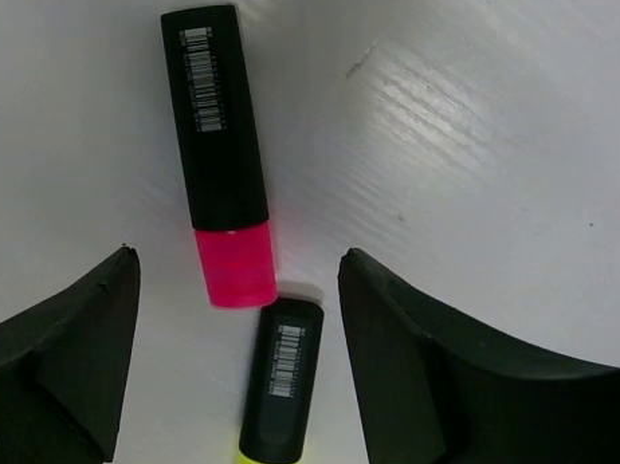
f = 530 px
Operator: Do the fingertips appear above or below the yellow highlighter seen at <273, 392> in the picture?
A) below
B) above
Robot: B
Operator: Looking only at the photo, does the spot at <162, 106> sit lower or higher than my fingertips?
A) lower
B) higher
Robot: B
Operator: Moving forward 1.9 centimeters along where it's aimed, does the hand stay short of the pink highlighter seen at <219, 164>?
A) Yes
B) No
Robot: A
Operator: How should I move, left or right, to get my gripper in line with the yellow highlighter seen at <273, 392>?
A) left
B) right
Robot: B
